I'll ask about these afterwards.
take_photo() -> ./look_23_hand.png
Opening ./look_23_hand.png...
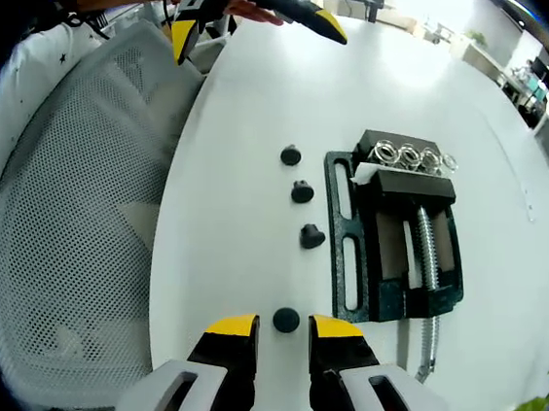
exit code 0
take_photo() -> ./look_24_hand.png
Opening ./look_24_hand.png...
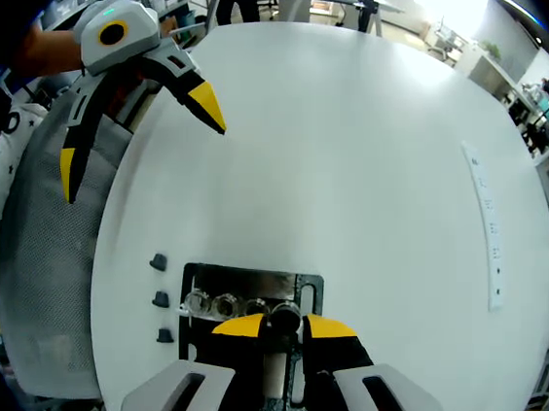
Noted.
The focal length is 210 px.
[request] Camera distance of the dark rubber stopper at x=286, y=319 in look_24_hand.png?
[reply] 113 mm, roughly.
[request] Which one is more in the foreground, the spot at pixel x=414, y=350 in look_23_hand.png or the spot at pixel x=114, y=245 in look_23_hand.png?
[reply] The spot at pixel x=414, y=350 in look_23_hand.png is in front.
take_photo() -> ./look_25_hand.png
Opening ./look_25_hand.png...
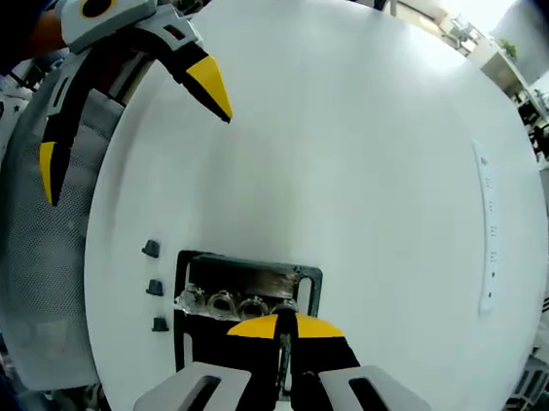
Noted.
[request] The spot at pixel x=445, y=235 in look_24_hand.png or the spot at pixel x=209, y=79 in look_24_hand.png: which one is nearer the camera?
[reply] The spot at pixel x=445, y=235 in look_24_hand.png is closest.
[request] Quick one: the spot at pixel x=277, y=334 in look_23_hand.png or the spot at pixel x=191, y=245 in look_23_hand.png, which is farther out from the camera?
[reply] I think the spot at pixel x=191, y=245 in look_23_hand.png.
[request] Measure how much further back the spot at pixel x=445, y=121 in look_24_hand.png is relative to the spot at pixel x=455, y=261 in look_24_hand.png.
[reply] By about 94 mm.
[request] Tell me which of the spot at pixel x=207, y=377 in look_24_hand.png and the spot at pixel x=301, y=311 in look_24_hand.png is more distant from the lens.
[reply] Looks like the spot at pixel x=301, y=311 in look_24_hand.png.
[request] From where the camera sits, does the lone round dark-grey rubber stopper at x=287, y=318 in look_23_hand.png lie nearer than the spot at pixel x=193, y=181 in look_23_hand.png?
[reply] yes
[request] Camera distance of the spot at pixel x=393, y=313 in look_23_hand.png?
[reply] Roughly 112 mm.
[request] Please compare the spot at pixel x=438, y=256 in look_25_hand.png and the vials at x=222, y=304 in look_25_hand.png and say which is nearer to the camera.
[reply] The vials at x=222, y=304 in look_25_hand.png is nearer the lens.
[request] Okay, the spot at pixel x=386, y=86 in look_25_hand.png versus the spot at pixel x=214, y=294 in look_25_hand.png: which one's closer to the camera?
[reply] The spot at pixel x=214, y=294 in look_25_hand.png is nearer.
